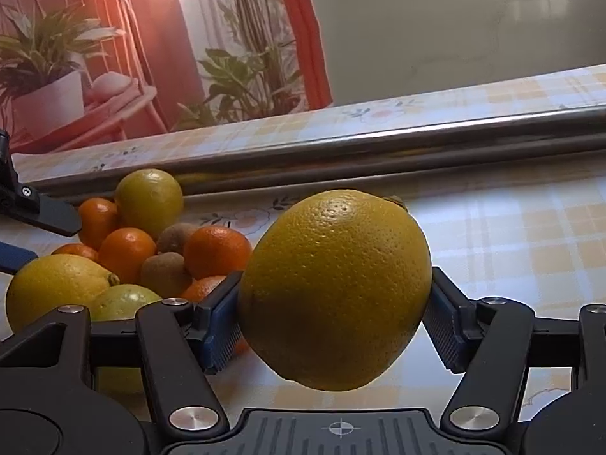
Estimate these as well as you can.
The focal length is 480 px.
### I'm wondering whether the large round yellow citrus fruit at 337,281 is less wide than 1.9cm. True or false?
false

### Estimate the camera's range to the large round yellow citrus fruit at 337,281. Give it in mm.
104mm

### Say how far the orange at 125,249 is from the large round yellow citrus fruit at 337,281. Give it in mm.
185mm

